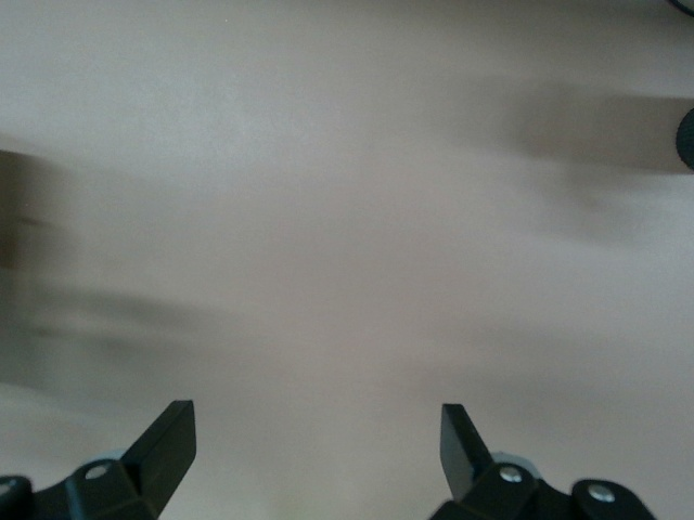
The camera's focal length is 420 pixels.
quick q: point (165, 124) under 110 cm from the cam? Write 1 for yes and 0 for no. 1
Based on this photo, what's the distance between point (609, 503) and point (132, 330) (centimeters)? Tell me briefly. roughly 66.9 cm
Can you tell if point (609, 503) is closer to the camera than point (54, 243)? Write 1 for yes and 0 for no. 1
